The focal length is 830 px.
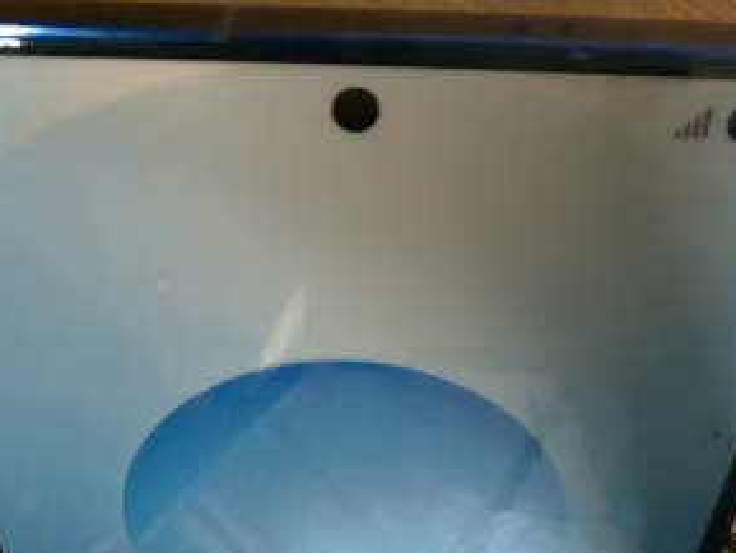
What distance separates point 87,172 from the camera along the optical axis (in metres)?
0.063

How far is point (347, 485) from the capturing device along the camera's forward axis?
0.078 meters

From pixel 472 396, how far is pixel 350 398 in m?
0.011

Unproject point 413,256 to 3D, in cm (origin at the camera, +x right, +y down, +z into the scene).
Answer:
(0.4, -0.2, 6.6)

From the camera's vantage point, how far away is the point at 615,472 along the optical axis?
0.253ft

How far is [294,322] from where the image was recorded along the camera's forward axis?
0.069 m

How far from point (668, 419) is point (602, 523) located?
0.044ft

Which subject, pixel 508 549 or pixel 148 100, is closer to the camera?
pixel 148 100

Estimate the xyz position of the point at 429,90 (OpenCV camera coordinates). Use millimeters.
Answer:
(4, -13, 60)

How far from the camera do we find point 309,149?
6.2 cm

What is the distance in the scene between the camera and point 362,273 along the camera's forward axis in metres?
0.067

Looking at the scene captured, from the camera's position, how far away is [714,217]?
0.211ft

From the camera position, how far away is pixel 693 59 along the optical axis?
59 millimetres

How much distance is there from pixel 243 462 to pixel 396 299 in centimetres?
2.2

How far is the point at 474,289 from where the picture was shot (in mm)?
68

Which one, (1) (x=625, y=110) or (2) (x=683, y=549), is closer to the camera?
(1) (x=625, y=110)

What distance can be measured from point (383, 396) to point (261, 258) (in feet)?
0.056

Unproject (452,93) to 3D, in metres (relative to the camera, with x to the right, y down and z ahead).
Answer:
(0.006, -0.013, 0.059)
